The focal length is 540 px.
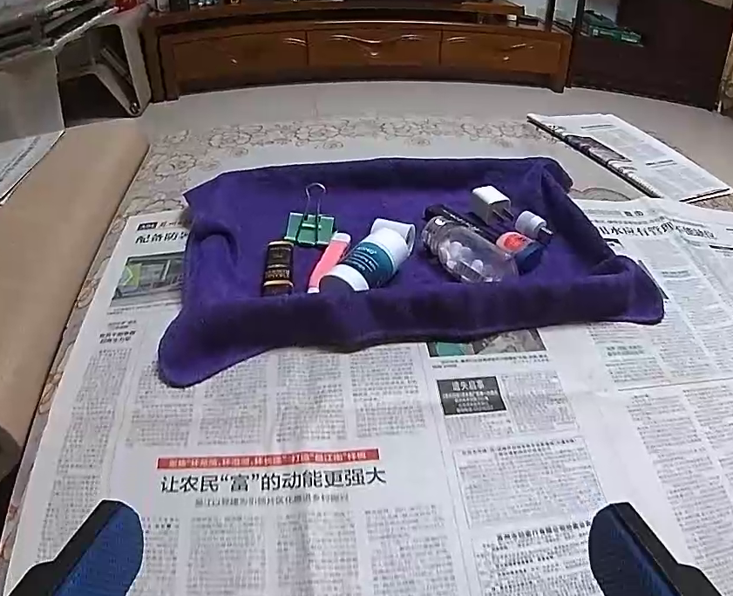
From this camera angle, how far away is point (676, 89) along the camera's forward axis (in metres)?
2.370

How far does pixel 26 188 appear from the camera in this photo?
0.494 meters

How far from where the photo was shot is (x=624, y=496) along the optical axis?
0.924 ft

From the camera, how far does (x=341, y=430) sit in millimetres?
321

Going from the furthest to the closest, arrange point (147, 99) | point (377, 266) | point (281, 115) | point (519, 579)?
point (147, 99) → point (281, 115) → point (377, 266) → point (519, 579)

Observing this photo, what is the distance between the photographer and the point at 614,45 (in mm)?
2211

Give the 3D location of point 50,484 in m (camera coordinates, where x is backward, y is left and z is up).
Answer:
(-0.279, 0.199, -0.112)

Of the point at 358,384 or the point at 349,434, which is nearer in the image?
the point at 349,434

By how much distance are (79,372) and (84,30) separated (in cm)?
142.0

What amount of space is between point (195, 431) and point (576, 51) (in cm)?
252.7

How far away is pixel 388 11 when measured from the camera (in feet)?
6.660

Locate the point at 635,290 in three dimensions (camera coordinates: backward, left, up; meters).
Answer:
(-0.404, -0.221, 0.011)

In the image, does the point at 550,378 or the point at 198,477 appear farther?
the point at 550,378

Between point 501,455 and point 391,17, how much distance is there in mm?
2161

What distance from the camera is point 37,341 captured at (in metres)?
0.347

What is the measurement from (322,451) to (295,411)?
0.117 feet

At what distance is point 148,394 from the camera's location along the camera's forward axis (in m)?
0.338

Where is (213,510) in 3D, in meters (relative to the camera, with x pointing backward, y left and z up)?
(-0.275, 0.086, -0.117)

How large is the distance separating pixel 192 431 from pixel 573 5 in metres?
2.775

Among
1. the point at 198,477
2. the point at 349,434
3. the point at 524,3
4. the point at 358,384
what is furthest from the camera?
the point at 524,3

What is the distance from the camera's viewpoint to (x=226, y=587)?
239 mm

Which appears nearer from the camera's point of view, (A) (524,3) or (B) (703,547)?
(B) (703,547)

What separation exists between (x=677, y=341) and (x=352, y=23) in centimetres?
201.4
